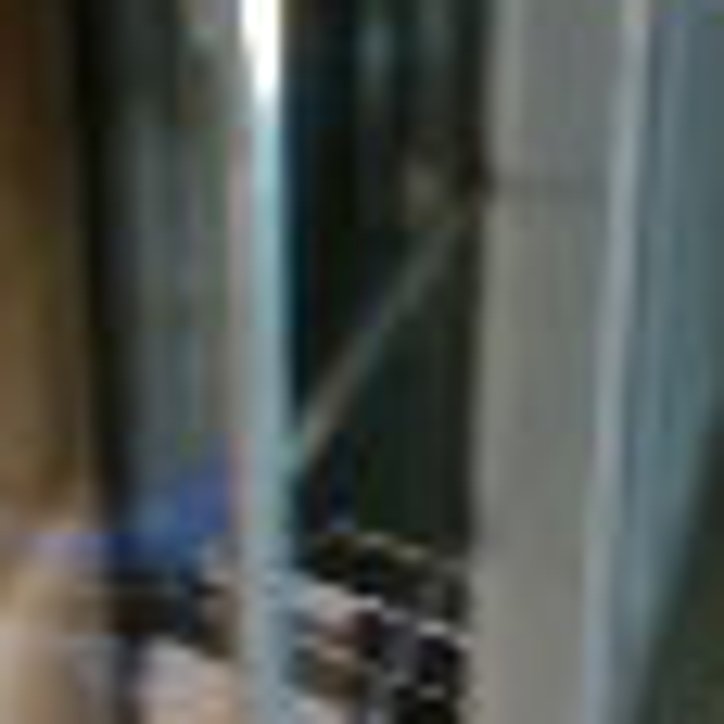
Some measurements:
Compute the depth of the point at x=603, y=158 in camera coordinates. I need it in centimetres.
It's roughly 11.8 cm from the lens.
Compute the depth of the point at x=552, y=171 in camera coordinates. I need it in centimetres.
It's roughly 12.1 cm from the lens.
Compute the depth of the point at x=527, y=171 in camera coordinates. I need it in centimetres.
It's roughly 12.2 cm from the lens.
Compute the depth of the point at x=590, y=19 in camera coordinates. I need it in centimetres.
It's roughly 11.5 cm from the lens.
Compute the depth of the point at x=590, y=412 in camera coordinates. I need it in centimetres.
It's roughly 12.5 cm from the lens.
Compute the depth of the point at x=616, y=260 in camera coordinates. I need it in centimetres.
It's roughly 12.0 cm from the lens.
